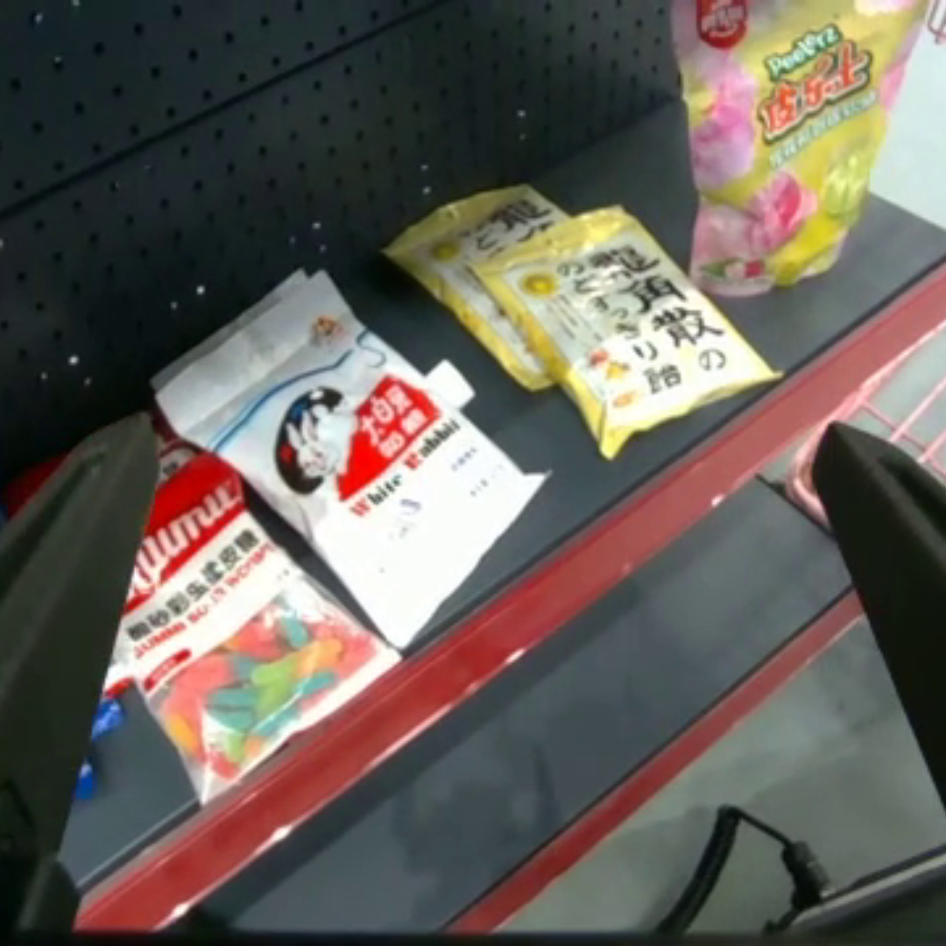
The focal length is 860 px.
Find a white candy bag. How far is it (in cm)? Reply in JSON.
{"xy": [290, 395], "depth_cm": 53.9}
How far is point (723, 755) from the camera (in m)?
0.928
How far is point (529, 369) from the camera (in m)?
0.585
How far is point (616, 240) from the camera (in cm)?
63.2
